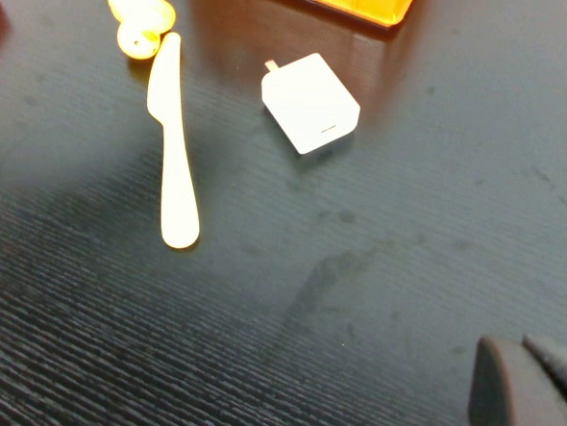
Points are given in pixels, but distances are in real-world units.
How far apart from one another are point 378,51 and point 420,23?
45mm

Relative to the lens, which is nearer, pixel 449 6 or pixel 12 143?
pixel 12 143

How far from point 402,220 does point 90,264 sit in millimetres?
194

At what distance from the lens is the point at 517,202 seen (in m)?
0.379

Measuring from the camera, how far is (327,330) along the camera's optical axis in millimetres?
336

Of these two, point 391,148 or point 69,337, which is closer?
point 69,337

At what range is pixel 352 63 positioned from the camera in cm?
43.2

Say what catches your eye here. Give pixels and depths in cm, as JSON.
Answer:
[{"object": "matte black tabletop", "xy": [384, 267], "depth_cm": 35.5}, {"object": "yellow plastic knife", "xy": [169, 141], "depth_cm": 39.3}]

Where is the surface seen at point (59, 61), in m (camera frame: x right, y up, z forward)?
(-0.161, 0.109, 0.425)

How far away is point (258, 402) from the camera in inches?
12.46

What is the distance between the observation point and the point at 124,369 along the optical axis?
1.061 feet

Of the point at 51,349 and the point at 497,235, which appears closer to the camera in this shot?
the point at 51,349

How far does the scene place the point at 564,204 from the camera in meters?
0.379

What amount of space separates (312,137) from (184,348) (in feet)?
0.515

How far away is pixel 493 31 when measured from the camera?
0.450 metres

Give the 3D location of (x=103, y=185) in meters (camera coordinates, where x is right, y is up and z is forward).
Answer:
(-0.116, 0.018, 0.378)

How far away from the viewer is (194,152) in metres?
0.391

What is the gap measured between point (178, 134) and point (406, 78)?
0.169 metres
